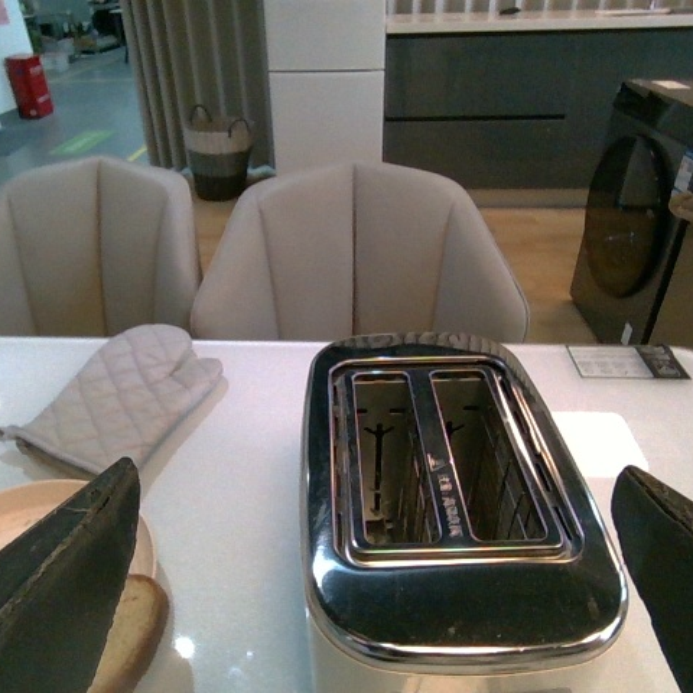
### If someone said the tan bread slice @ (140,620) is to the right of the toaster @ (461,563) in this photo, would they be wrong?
yes

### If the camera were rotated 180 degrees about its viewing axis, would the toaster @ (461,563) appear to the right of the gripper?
no

